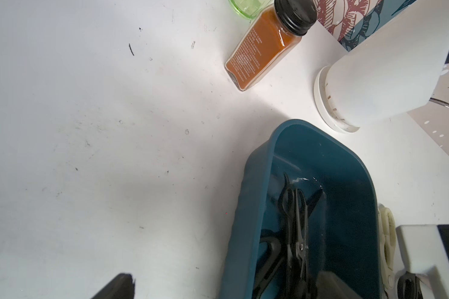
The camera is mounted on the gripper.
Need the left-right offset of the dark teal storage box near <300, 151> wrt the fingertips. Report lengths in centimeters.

9.3 cm to the right

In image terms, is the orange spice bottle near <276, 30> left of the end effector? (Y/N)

N

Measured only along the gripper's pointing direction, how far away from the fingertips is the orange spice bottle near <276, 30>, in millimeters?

171 mm

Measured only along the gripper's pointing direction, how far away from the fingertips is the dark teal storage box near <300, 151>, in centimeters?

17.3 cm

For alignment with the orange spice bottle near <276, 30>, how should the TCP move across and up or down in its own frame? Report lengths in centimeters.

4.9 cm to the right and 10.9 cm up

